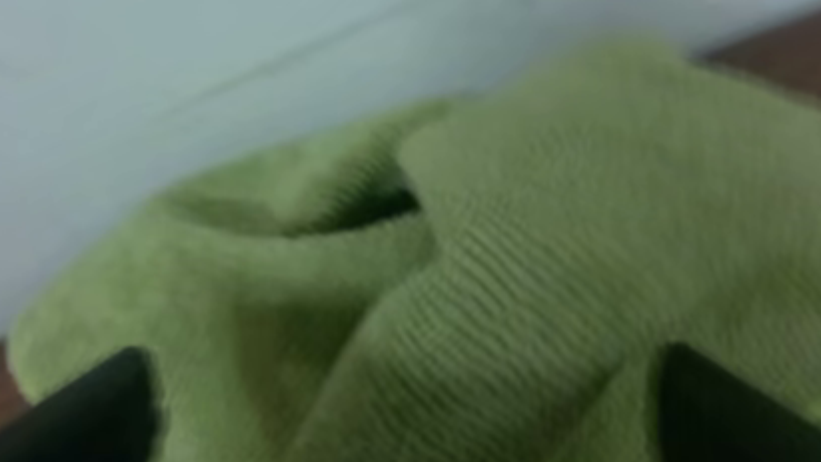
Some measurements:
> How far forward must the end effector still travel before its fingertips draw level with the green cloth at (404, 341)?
Around 0.9 centimeters forward.
